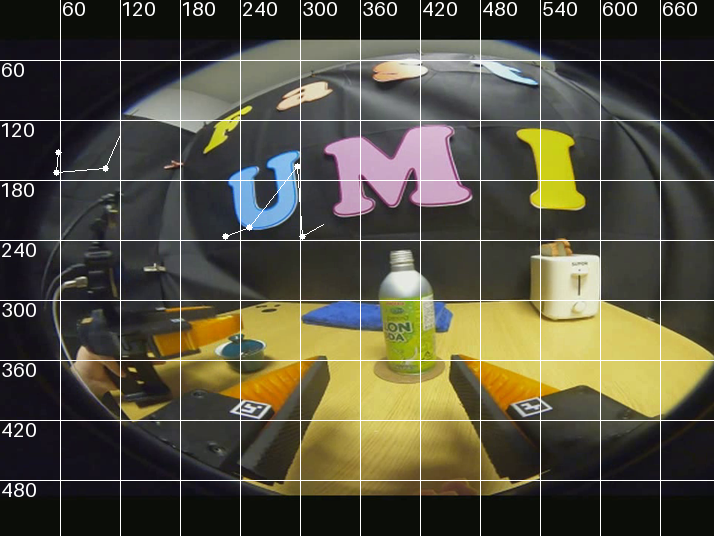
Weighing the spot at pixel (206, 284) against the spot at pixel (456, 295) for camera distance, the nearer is the spot at pixel (456, 295).
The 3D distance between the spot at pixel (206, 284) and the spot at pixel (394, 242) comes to 69.9 centimeters.
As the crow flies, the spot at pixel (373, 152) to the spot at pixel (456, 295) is 49.3 centimeters.
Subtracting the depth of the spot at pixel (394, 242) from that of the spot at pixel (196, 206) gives 13.5 centimeters.
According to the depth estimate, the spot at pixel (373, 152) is 60.6 centimeters from the camera.
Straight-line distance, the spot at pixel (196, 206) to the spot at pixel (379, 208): 70.8 centimeters.
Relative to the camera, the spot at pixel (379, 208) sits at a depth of 63.8 centimeters.
